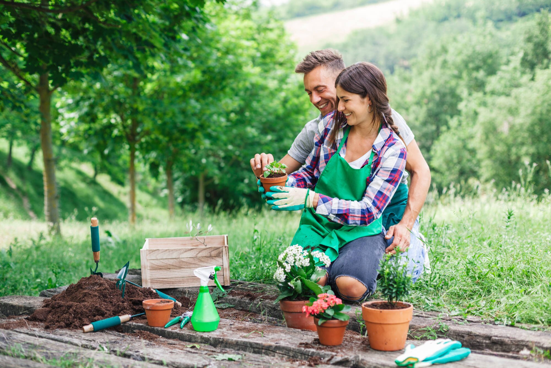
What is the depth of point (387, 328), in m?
2.119
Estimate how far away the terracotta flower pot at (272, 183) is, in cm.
273.6
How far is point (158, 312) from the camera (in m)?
2.604
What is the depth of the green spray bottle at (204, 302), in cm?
251.2
